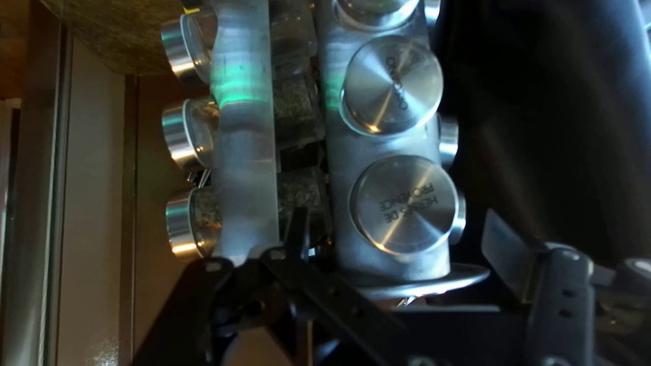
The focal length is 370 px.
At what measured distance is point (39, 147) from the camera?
661mm

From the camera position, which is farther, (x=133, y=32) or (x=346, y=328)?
(x=133, y=32)

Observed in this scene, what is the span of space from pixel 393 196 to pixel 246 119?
0.295ft

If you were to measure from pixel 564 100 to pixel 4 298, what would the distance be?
2.820ft

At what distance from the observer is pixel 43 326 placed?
616mm

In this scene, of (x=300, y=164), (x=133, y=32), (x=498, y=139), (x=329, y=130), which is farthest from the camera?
(x=133, y=32)

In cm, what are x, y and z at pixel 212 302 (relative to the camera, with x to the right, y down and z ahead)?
(-2.9, 3.0, 9.4)

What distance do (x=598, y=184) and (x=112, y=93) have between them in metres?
0.715

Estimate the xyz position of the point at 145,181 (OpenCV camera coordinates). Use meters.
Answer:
(-0.311, -0.005, 0.634)

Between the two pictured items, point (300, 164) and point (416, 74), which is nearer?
point (416, 74)

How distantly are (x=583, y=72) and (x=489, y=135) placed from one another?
0.093m

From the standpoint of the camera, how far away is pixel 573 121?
0.276 metres

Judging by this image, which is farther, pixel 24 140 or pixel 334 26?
pixel 24 140

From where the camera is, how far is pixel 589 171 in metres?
0.271

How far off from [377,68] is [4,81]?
301.9 cm

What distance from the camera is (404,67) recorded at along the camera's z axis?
172 mm

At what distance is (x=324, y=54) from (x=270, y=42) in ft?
0.114

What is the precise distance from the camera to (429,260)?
0.174 metres

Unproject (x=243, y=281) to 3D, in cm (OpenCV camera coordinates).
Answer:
(-2.5, 2.9, 11.2)

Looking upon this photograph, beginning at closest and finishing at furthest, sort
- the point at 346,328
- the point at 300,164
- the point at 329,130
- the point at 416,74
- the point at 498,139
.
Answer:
the point at 346,328 → the point at 416,74 → the point at 329,130 → the point at 300,164 → the point at 498,139

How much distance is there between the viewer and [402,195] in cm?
16.3

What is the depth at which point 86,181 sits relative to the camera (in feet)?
2.116

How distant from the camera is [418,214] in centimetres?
16.1
